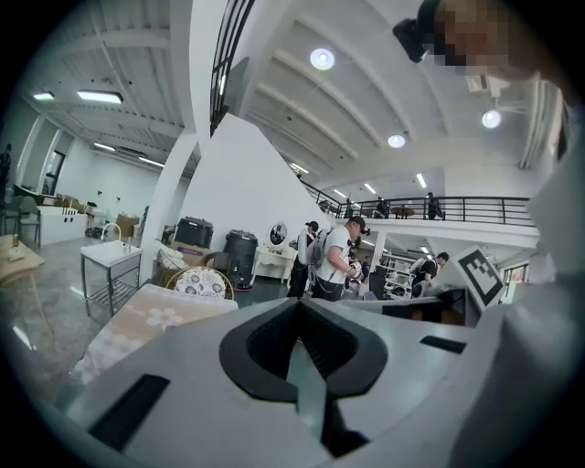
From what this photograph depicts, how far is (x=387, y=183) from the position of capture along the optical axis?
616.7cm

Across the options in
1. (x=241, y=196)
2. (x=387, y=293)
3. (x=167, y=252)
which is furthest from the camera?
(x=387, y=293)

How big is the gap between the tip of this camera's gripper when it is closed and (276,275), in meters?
3.479

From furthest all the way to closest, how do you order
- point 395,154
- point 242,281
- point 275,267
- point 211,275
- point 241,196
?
point 395,154
point 275,267
point 241,196
point 242,281
point 211,275

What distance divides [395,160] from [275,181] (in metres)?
5.336

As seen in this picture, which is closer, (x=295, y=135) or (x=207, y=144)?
(x=207, y=144)

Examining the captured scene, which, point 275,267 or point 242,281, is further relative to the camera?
point 275,267

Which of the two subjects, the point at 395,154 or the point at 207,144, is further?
the point at 395,154

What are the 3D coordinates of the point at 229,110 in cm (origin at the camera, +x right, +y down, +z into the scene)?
(-226.0, -430.3, 364.4)

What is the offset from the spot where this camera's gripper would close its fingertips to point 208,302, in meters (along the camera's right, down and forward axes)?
(-0.539, 0.384, 0.616)

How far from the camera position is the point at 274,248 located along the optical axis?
10.877 feet

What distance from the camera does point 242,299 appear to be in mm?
2026

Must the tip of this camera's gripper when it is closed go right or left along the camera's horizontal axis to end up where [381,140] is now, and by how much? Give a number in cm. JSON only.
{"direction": "right", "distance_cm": 372.9}

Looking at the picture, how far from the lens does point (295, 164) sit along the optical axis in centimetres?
737.6

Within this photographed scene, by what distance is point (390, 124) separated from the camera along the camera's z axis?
12.324 feet

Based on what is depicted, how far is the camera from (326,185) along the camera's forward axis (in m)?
7.882

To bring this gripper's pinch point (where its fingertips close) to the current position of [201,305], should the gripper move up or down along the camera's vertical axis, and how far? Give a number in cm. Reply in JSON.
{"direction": "down", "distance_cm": 37.8}

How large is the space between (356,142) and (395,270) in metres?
5.619

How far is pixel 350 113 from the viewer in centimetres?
394.3

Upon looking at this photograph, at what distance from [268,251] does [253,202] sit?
1175 mm

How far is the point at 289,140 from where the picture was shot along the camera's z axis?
6.146 metres

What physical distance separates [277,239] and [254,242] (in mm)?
1015

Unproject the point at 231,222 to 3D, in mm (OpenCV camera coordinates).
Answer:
(-1329, -204, 2786)

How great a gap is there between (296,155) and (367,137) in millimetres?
3860

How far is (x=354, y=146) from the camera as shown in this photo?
18.689 feet

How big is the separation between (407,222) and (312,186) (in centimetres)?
395.8

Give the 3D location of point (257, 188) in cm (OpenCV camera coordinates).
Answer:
(-84.3, -99.6, 302.4)
